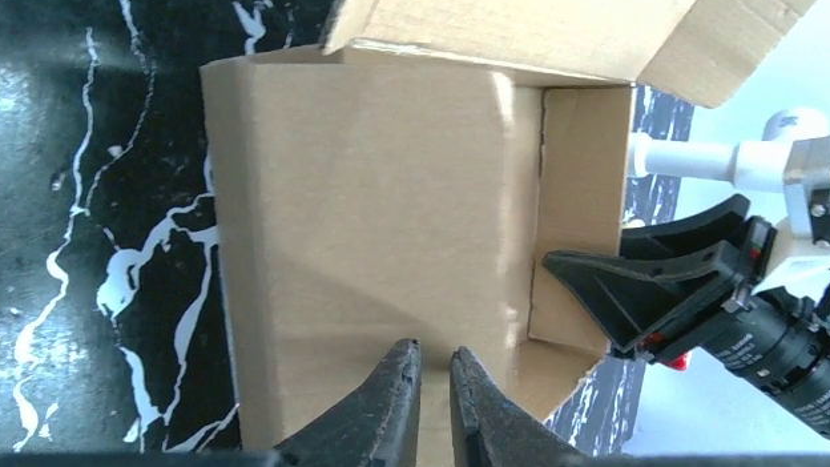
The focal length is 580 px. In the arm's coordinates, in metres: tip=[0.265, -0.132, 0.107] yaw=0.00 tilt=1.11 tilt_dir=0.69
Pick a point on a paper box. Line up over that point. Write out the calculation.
Paper box: at (418, 147)
Where the gripper would land: (207, 296)
Offset right in the image ≈ 0.004 m
Offset up in the image ≈ 0.052 m
Image right, in the arm's axes = (cos(yaw), sin(yaw)) = (cos(0.00), sin(0.00)) = (1.000, 0.000)
Image up, in the arm's axes = (-sin(yaw), cos(yaw)) = (0.000, 1.000)
Move = offset right × image right + offset up × image up = 0.004 × (1.000, 0.000) + 0.052 × (0.000, 1.000) = (0.004, 0.052) m
New position = tip + move = (0.265, -0.132) + (0.004, 0.052) = (0.269, -0.080) m
Distance to move = √(0.004² + 0.052²) = 0.052 m
Lined up before moving (within 0.02 m)? 0.052 ≥ 0.02, so no
